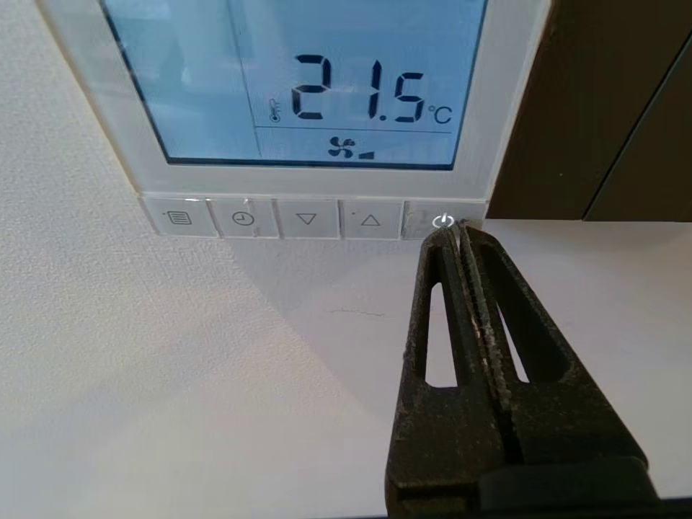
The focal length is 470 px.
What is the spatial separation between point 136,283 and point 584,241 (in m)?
0.16

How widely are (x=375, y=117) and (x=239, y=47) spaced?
0.03 metres

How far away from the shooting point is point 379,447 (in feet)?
1.03

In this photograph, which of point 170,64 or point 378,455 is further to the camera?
point 378,455

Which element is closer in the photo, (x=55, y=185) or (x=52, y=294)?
(x=55, y=185)

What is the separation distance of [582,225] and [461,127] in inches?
2.87

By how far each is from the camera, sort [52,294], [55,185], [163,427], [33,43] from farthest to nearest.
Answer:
[163,427] → [52,294] → [55,185] → [33,43]

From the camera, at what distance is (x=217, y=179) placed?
0.10 meters

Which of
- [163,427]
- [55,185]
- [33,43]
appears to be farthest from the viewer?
[163,427]

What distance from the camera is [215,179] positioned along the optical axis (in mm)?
103

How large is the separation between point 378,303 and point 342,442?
0.17 m

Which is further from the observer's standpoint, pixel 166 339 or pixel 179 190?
pixel 166 339

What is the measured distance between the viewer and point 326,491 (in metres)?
0.40

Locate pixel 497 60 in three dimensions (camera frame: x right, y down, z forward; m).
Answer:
(0.027, -0.036, 0.081)

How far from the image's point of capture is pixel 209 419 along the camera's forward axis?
0.28 meters

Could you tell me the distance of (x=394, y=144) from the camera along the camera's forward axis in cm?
9.3

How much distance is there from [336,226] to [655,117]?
0.248ft

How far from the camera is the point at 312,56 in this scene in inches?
3.14

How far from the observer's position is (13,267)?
0.569ft

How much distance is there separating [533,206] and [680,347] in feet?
0.48

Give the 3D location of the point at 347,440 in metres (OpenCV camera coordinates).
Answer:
(0.002, 0.118, 0.304)

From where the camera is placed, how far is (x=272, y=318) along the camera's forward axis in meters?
0.19

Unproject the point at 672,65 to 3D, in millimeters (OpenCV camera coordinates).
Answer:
(65, -38, 85)
